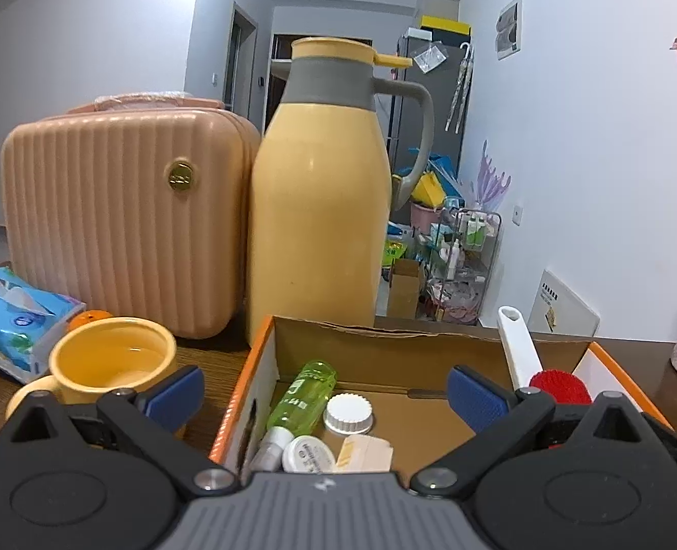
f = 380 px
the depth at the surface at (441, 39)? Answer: 2.47 m
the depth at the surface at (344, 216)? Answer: 0.33 m
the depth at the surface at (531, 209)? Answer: 1.52 m
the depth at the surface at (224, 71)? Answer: 2.88 m
